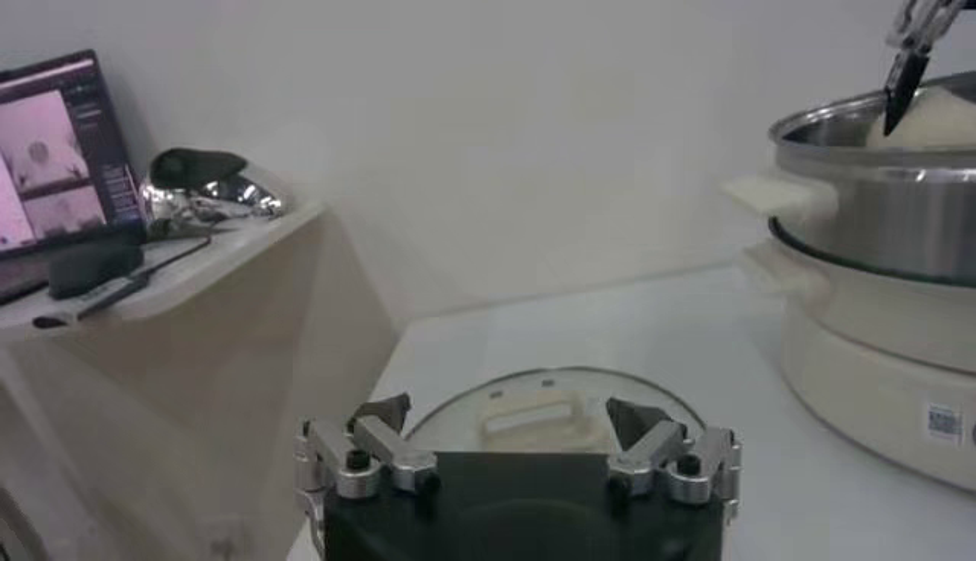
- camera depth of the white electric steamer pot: 298 mm
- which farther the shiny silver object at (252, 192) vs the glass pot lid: the shiny silver object
